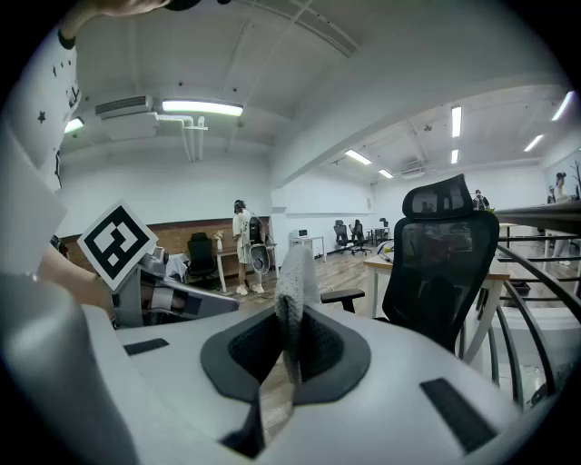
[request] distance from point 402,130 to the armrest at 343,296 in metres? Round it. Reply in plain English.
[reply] The 3D distance between point 402,130 and the armrest at 343,296 comes to 4.5 metres.
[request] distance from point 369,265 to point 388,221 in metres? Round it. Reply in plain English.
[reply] The 3D distance between point 369,265 and point 388,221 comes to 6.3 metres.
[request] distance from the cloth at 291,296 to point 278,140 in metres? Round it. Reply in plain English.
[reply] The 3D distance between the cloth at 291,296 and point 278,140 comes to 3.6 metres.
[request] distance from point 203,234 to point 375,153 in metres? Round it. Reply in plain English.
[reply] The 3D distance between point 203,234 and point 375,153 comes to 5.5 metres.
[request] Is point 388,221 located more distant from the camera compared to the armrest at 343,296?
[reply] yes
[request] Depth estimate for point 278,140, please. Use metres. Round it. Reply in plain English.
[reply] Seen from the camera, point 278,140 lies at a depth of 2.9 metres.
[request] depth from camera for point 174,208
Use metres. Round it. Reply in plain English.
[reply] From the lens, point 174,208 is about 2.3 metres away.
